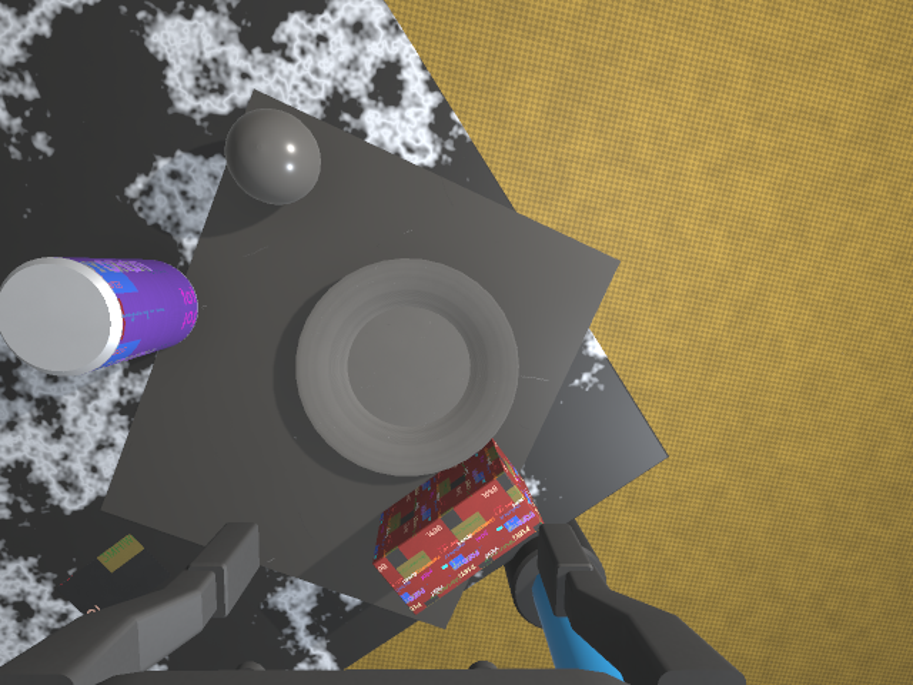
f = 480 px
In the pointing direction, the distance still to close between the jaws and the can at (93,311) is 7.1 in.
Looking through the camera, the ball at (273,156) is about 12.9 in away.
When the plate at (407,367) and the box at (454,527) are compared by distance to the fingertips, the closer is the box.
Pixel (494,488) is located 9.6 in from the end effector's fingertips.
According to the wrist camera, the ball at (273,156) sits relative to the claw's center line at 6.2 in up.
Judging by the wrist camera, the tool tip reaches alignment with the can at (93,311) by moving up.
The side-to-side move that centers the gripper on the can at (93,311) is 7.9 in to the left.
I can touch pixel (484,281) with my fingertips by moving 1.9 in to the right, 2.9 in up and 11.7 in forward.
